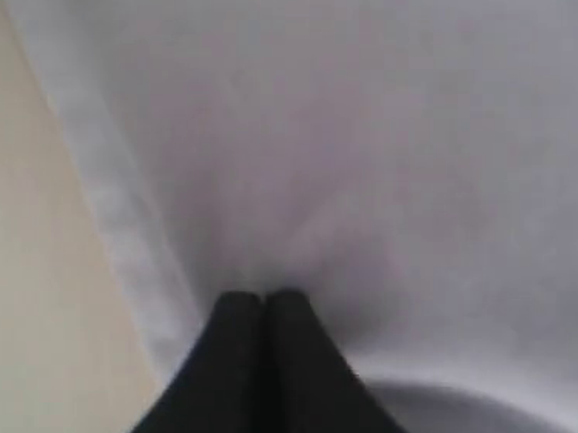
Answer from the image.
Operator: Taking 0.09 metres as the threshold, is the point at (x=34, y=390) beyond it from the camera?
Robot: Yep
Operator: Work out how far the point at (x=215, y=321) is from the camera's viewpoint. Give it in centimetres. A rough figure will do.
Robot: The camera is 11 centimetres from the point at (x=215, y=321).
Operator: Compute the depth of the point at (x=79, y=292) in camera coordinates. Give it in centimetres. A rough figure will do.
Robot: I'd say 15 centimetres.
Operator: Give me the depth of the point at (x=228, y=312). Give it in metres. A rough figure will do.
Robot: The camera is 0.11 metres from the point at (x=228, y=312).
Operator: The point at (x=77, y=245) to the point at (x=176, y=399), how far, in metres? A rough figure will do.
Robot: The distance is about 0.07 metres.
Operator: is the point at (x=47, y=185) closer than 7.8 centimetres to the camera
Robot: Nope
